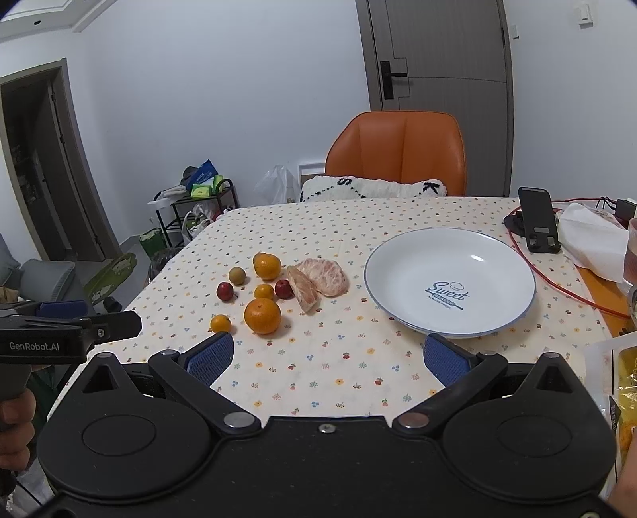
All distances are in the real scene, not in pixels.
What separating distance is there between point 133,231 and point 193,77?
1.629 m

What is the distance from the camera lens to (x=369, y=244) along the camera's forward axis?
47.5cm

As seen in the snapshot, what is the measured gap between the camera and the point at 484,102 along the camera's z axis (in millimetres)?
1398

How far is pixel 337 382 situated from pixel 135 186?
268.1cm

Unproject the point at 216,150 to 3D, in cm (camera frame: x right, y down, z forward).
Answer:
(-79.0, -79.8, 189.6)

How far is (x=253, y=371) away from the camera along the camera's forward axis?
29.1cm

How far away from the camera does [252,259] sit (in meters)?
0.488

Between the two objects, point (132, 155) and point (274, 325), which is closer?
point (274, 325)

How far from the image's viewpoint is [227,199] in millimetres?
1981

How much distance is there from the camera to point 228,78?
159.5 centimetres

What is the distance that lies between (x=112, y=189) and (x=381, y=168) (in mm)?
2600

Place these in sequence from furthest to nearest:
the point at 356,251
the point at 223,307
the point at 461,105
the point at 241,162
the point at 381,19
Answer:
1. the point at 241,162
2. the point at 461,105
3. the point at 381,19
4. the point at 356,251
5. the point at 223,307

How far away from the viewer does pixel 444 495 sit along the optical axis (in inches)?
1.37

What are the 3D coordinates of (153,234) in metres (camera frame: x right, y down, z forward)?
(-1.341, -0.219, 2.007)

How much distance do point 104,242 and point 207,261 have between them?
2649 millimetres

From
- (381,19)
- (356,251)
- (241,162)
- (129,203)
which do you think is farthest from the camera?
(129,203)

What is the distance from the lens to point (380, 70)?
1.433 metres

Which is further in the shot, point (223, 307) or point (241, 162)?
point (241, 162)

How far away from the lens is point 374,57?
1.394 m

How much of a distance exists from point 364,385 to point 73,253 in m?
3.744

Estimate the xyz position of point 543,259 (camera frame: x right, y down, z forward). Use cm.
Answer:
(32.9, -0.6, 36.8)

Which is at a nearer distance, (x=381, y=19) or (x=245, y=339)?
(x=245, y=339)

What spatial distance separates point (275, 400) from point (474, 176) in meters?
1.854
